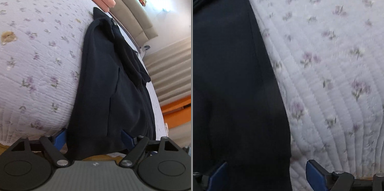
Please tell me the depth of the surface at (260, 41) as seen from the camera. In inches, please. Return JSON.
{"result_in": 7.7}
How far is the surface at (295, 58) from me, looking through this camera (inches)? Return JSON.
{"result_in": 6.6}
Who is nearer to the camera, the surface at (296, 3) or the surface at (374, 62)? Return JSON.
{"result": "surface at (374, 62)"}
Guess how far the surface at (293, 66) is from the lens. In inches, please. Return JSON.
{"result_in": 6.4}
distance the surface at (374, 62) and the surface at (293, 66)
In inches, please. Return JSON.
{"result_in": 2.7}
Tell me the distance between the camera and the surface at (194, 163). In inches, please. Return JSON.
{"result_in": 6.2}
